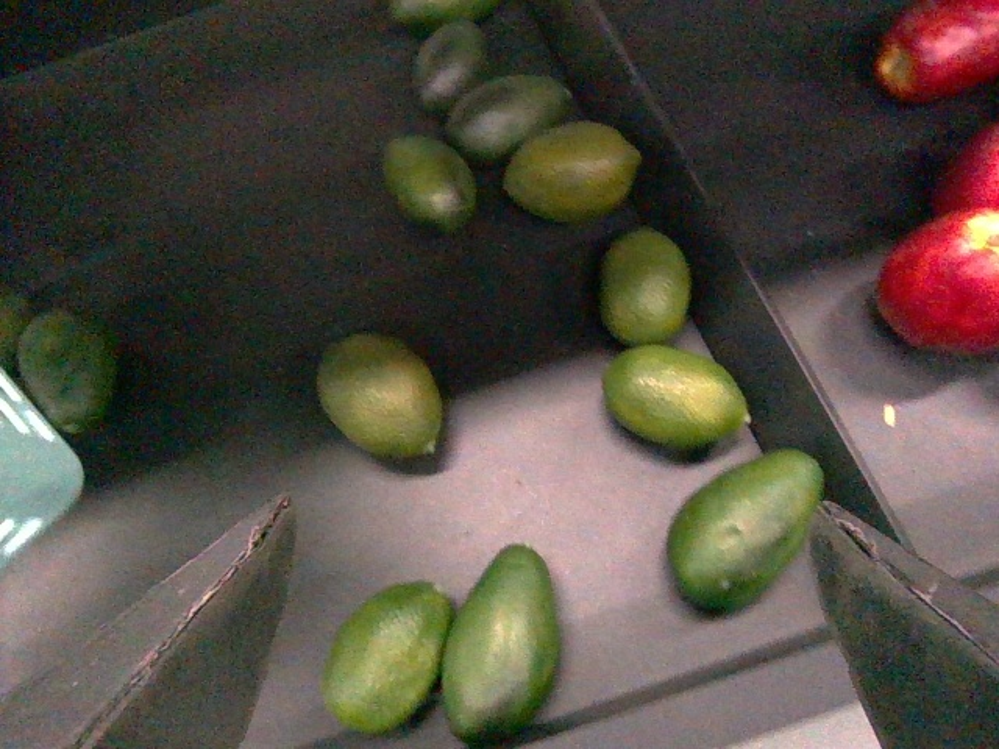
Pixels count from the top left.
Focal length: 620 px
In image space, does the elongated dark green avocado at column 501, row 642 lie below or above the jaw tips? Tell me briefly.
The elongated dark green avocado at column 501, row 642 appears below the jaw tips in the photo.
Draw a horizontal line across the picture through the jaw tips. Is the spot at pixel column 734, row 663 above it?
No.
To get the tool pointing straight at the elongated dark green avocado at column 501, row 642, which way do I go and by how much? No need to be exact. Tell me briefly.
Correction is 1 cm to the left and 18 cm down.
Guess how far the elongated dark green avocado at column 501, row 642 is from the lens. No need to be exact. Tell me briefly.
Roughly 29 cm.
